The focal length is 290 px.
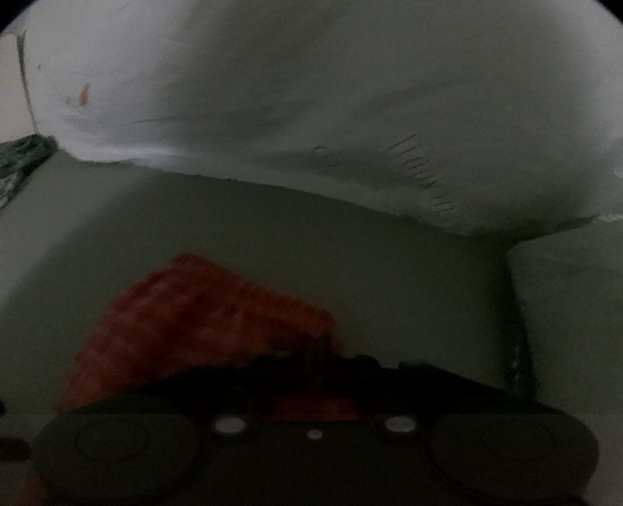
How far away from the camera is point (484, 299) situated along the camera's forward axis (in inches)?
8.17

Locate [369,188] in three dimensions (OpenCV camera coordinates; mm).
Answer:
(54, -83, 298)

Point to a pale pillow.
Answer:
[572,304]

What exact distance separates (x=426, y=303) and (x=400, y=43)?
0.727ft

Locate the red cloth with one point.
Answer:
[187, 327]

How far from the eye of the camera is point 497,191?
9.72 inches

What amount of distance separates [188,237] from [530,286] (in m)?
0.298

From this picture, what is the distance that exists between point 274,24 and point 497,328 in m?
0.335

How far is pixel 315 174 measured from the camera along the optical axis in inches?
12.31

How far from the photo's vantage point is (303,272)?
22.5 centimetres

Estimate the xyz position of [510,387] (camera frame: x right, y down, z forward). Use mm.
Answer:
(130, 82, 152)

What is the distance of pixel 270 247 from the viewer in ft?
0.798

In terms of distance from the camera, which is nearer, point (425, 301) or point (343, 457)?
point (343, 457)

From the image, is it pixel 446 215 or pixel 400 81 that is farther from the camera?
pixel 446 215

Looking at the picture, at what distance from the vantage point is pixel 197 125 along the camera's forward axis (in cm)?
31.8

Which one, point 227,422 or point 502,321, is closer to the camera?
point 227,422

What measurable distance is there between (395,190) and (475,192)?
0.282ft

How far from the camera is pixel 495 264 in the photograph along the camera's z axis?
9.22 inches

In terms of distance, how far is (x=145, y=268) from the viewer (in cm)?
22.3
